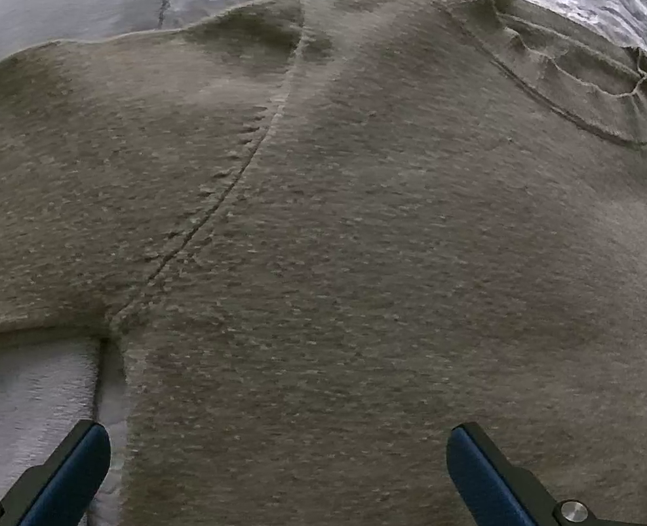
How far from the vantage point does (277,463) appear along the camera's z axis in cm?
10.1

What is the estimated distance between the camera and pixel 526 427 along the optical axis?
110 mm

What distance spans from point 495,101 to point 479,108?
11 mm

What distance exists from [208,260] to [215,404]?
4.1 cm

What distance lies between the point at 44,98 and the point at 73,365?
10.1cm

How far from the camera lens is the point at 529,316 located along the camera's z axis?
0.12 metres

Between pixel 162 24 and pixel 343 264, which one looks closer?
pixel 343 264

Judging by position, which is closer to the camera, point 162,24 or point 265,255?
point 265,255

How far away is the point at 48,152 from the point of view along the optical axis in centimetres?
11.6

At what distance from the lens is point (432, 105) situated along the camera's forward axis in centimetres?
13.8

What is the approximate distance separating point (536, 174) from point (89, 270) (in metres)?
0.16

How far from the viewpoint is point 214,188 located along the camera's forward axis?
11.8cm

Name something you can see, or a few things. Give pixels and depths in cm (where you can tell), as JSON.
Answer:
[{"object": "taupe knit sweater", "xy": [337, 265], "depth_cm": 11.7}, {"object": "ribbed collar", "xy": [592, 68]}]

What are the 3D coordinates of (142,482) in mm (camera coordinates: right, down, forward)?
(-51, 62, 94)

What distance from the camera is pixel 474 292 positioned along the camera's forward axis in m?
0.12

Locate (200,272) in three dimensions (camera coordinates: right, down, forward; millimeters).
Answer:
(-35, 2, 112)

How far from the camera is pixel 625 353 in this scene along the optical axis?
125 mm

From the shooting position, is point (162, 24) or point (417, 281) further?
point (162, 24)
